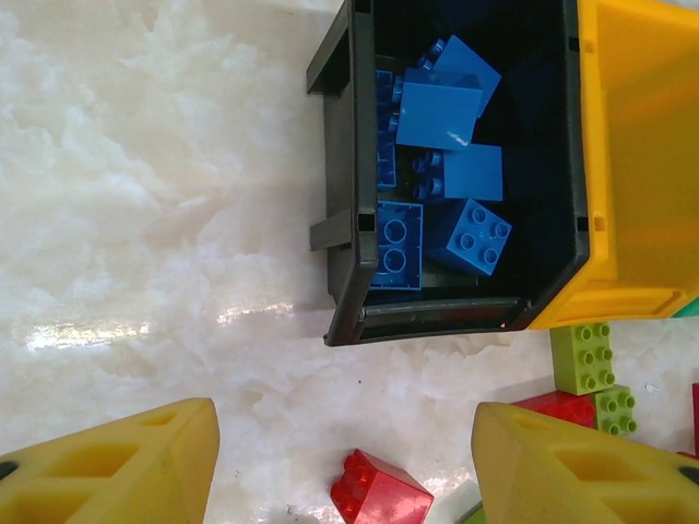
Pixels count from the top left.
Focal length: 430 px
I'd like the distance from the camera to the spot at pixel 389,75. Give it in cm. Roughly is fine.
The camera is 23 cm from the spot at pixel 389,75.
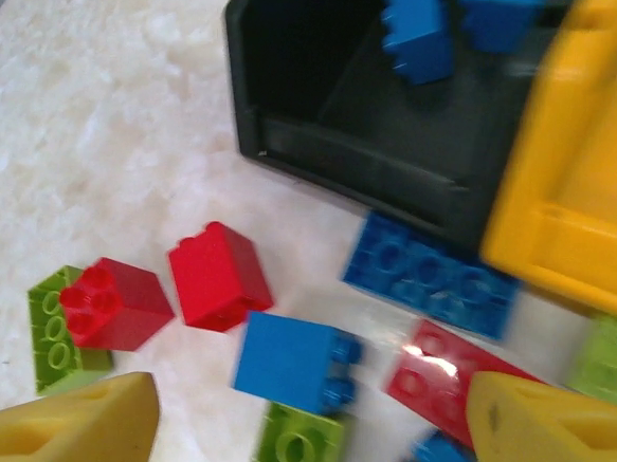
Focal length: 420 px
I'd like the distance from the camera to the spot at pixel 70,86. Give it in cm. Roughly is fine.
The camera is 34 cm from the spot at pixel 70,86.
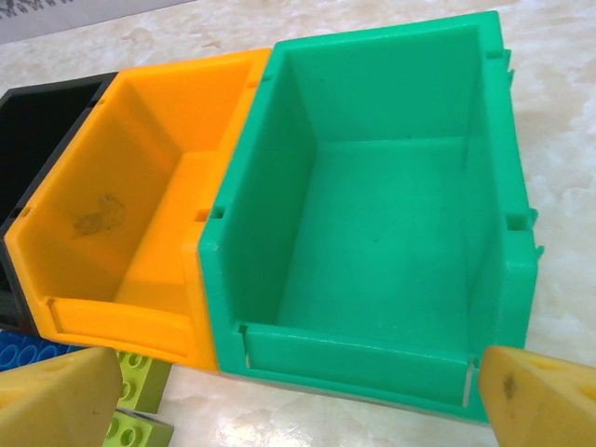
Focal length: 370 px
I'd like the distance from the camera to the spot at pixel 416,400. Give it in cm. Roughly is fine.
The camera is 14 cm from the spot at pixel 416,400.
